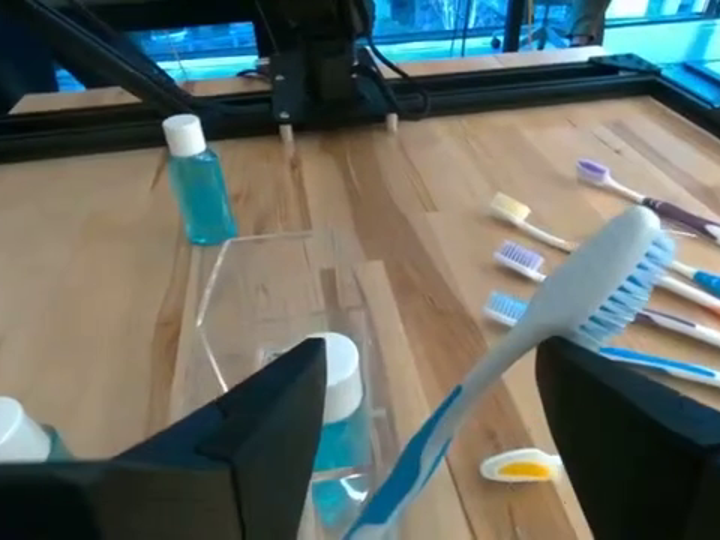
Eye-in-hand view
Q1. If this image were split down the middle into two tiles, which tile would hold the teal white-capped bottle near (195, 173), left or right?
A1. Left.

Q2. Suppose the teal white-capped bottle near (195, 173) gets nudged to the left in the picture; would it end up more centred?
A2. No.

